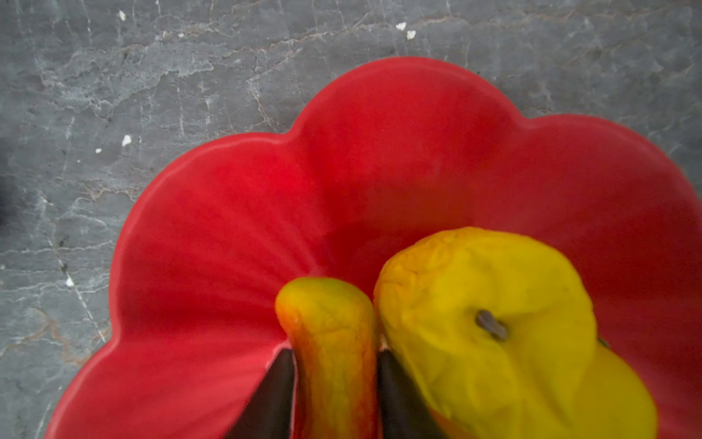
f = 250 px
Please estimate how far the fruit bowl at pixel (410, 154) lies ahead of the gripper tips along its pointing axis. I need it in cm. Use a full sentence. Along where the gripper points, the separation between its tips and the fruit bowl is 4.2 centimetres.
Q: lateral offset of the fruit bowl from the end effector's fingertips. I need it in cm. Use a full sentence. Seen from the wrist camera, the fruit bowl is offset from the fingertips by 3.1 centimetres to the right.
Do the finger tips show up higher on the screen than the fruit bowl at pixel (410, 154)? No.
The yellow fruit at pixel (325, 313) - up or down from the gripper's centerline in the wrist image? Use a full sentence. To aim directly at the yellow fruit at pixel (325, 313), the end effector must shift, in its own camera frame, up.
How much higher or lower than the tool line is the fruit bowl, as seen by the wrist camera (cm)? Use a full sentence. The gripper's vertical error to the fruit bowl, expressed in its own frame, is 6.3 centimetres up.
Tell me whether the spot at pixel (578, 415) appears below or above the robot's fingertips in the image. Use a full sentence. The spot at pixel (578, 415) appears below the robot's fingertips in the image.
